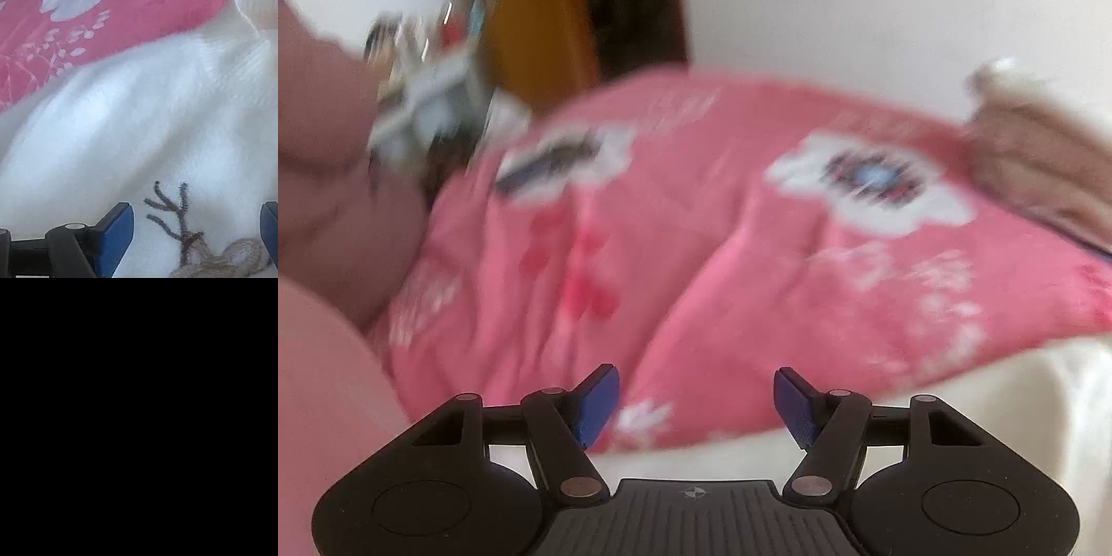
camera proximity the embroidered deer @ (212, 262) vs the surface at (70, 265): The surface at (70, 265).
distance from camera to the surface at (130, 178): 0.222 m.
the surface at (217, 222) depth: 0.176 m.
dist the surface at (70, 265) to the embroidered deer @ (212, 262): 0.109 m.
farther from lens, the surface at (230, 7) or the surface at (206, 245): The surface at (230, 7).
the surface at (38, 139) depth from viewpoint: 0.283 m.
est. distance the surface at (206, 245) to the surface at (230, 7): 0.164 m.
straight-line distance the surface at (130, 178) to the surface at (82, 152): 0.051 m.
